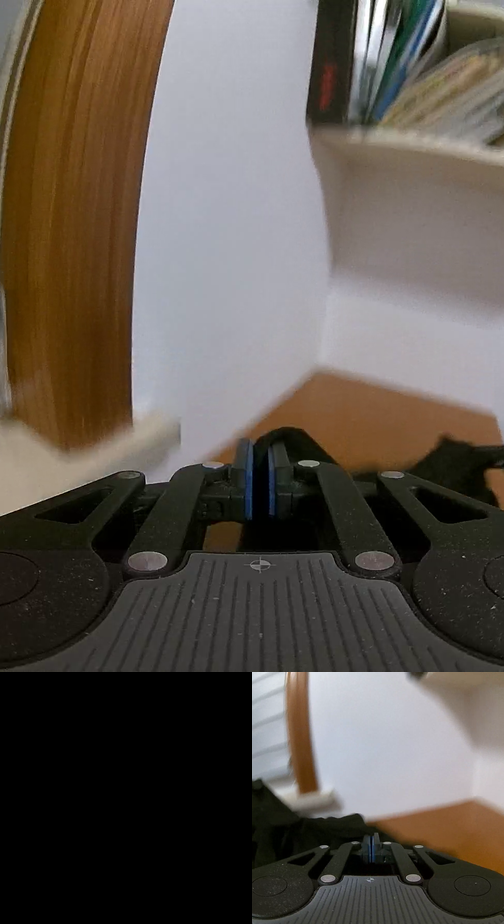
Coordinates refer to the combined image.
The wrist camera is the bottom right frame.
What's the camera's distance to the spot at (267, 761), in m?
Roughly 0.577 m.
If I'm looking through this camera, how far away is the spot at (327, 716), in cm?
Its depth is about 41.1 cm.
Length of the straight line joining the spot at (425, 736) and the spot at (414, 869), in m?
Just about 0.507 m.
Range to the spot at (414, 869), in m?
0.062 m.
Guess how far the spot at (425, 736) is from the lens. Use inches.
Roughly 18.5 in.
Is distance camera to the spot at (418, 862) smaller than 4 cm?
nope
